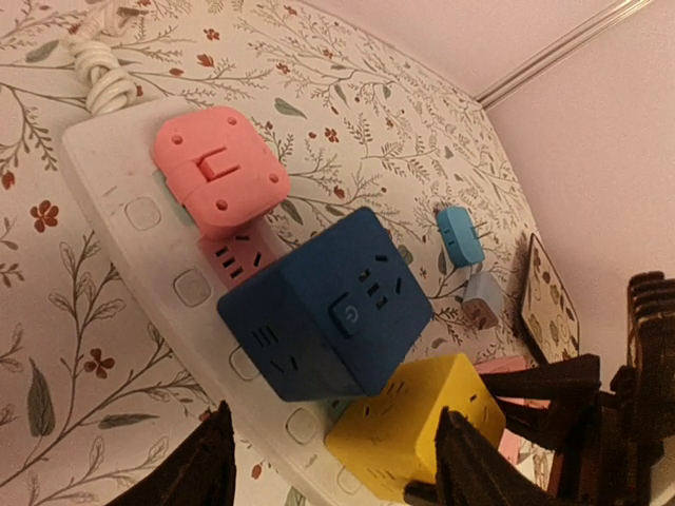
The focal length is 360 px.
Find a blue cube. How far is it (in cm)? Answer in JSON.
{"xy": [328, 306], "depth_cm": 12.0}
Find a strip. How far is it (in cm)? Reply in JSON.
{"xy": [117, 179], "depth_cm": 14.4}
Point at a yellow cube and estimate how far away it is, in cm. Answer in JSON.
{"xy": [422, 423], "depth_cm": 12.8}
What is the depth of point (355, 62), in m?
0.398
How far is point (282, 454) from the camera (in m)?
0.145
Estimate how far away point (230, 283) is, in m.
0.163
